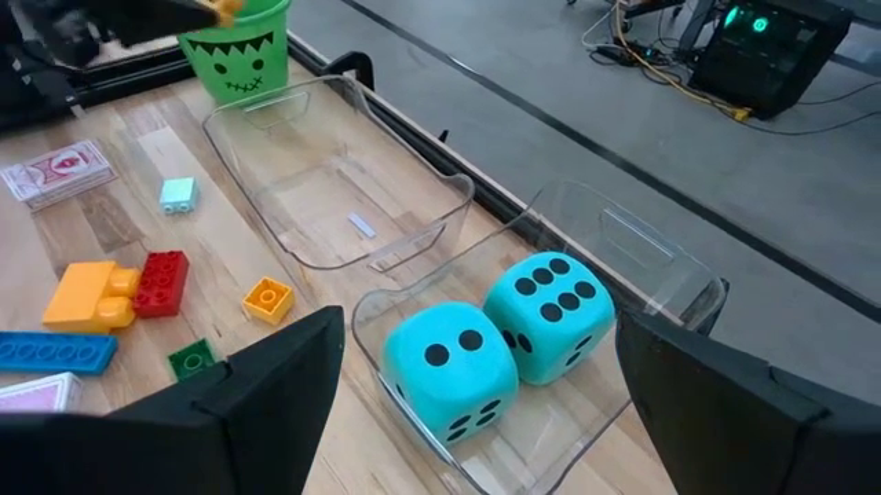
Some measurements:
[request] Putting the die seen at x=448, y=362 and the yellow block seen at x=90, y=304 in a lunchbox without changing their sideways order in the image, on which side does the yellow block seen at x=90, y=304 end up: right or left?
[reply] Left.
[request] In a coordinate system for this image where y increases upward, would the yellow block seen at x=90, y=304 get a lower y value than the card seen at x=47, y=393?
[reply] No.
[request] If this photo were rotated 90 degrees clockwise, would the card seen at x=47, y=393 end up nearer the top or bottom?
[reply] Top.
[request] Looking from the bottom of the picture upward, is the card seen at x=47, y=393 seen later than the yellow block seen at x=90, y=304?
[reply] No.
[request] If the die seen at x=448, y=362 is tapped gently on its left side as the camera sees it, so it shifts a bit, are the yellow block seen at x=90, y=304 and the die seen at x=448, y=362 closer together or further apart afterwards?
[reply] Further apart.
[request] Which side of the image, left or right, is nearer to the long blue brick seen at x=35, y=351?
[reply] Left.
